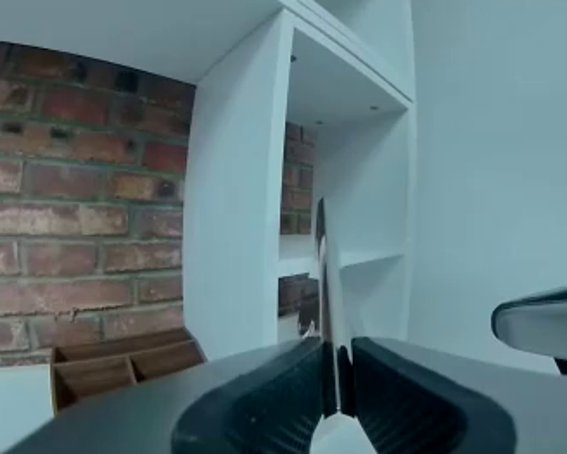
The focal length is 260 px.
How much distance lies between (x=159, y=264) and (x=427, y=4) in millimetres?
1071

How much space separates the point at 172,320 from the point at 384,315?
1.279 ft

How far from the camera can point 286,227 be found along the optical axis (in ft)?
2.054

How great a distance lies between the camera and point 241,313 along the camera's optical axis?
0.258 metres

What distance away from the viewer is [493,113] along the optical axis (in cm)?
50.1

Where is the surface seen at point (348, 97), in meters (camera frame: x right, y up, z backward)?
(0.096, 0.203, -0.369)

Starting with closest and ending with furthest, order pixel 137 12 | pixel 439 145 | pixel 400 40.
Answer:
1. pixel 137 12
2. pixel 400 40
3. pixel 439 145

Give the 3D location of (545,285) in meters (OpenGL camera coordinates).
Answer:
(0.597, -0.150, -0.420)

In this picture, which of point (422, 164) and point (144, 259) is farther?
point (422, 164)

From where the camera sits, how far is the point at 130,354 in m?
0.312

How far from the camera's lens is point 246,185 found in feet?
0.812

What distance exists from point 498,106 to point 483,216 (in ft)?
0.977

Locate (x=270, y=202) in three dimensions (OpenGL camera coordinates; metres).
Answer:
(-0.011, 0.021, -0.223)

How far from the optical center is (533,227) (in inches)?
17.50

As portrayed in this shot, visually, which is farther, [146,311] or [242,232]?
[146,311]

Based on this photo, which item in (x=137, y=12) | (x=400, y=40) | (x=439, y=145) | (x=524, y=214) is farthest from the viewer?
(x=439, y=145)

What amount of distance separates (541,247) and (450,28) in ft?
2.264

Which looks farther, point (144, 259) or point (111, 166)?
point (144, 259)

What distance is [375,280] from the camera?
1.424 ft

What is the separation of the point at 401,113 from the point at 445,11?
60.0 cm

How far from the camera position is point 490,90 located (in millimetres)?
501

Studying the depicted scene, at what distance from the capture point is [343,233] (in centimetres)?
49.4
